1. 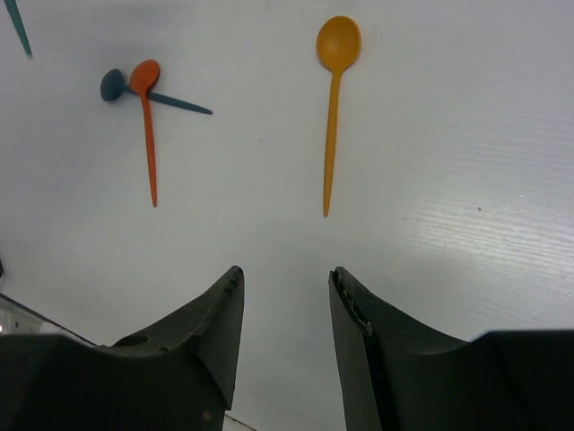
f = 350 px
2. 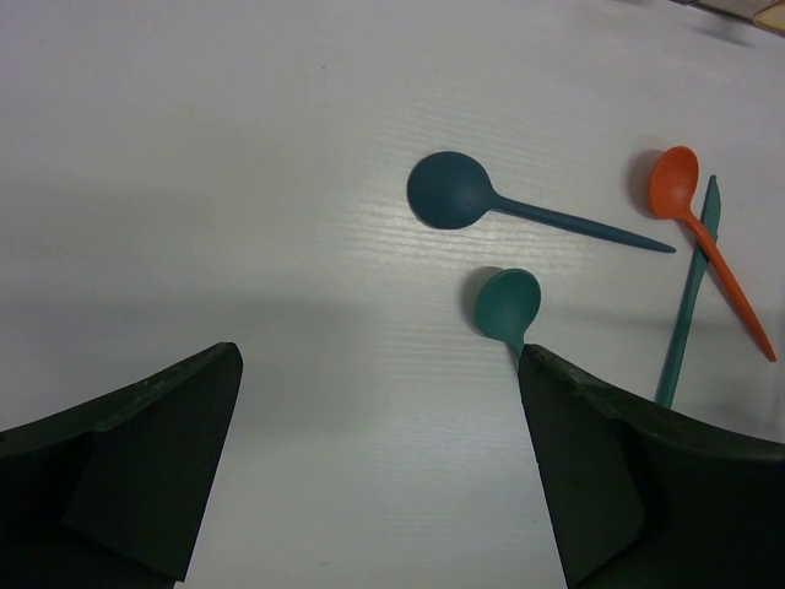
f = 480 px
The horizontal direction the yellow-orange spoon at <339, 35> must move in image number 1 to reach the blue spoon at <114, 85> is left.
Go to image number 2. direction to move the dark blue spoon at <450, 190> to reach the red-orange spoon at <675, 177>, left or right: right
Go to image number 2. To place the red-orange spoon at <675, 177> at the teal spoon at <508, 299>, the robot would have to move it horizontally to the left in the image.
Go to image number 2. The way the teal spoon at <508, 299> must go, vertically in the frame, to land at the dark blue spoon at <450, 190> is up.
